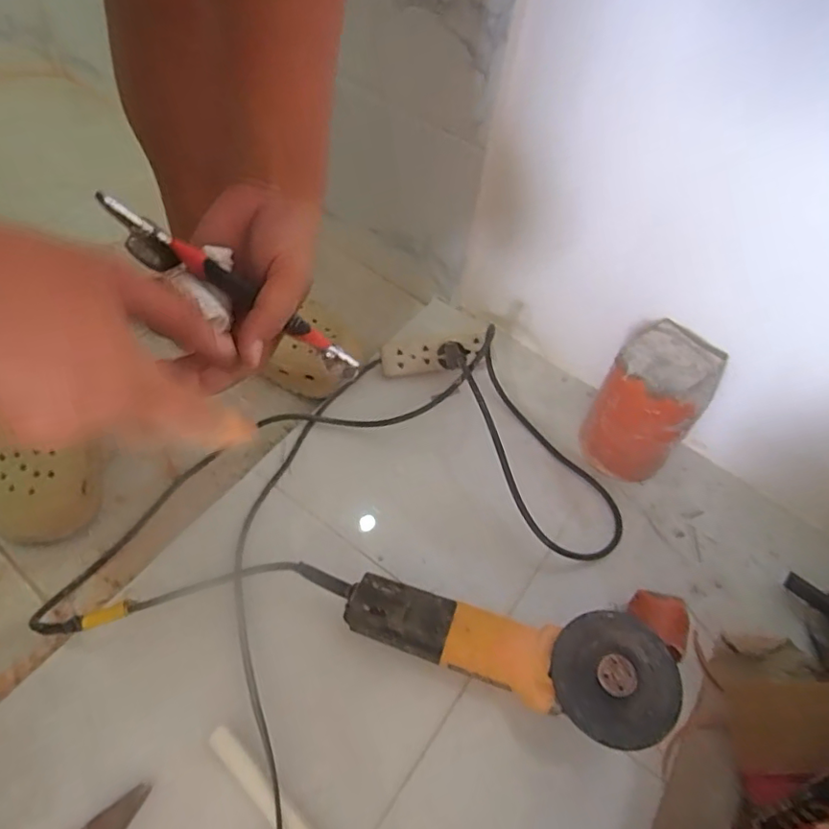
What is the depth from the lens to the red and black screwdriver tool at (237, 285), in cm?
35.2
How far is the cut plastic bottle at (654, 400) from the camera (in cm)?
64.2
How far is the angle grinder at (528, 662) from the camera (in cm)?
50.4
